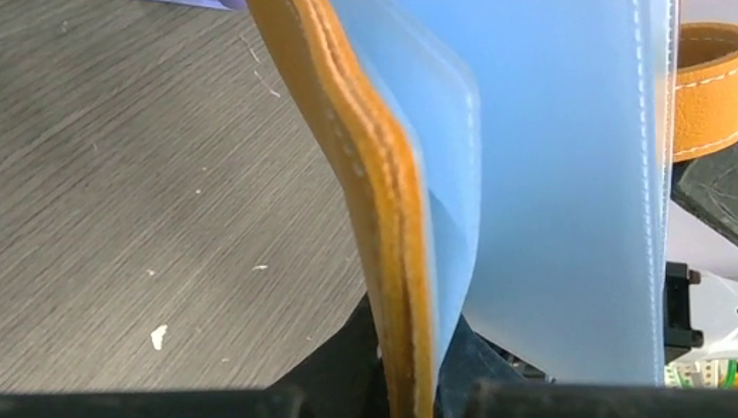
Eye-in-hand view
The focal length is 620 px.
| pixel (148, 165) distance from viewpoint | 0.273 m. |
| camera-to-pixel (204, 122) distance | 0.300 m. |
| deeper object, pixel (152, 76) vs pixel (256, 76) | Pixel (256, 76). |
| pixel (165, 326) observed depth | 0.270 m. |
